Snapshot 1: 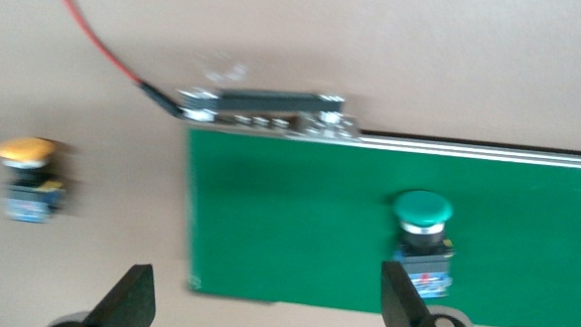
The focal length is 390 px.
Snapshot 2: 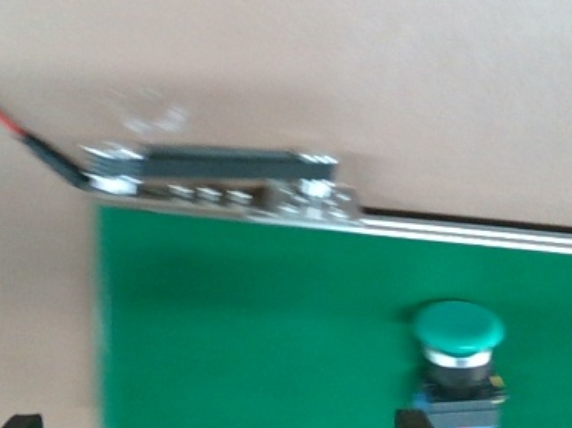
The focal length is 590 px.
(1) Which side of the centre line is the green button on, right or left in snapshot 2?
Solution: right
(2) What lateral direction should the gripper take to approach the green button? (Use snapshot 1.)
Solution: right
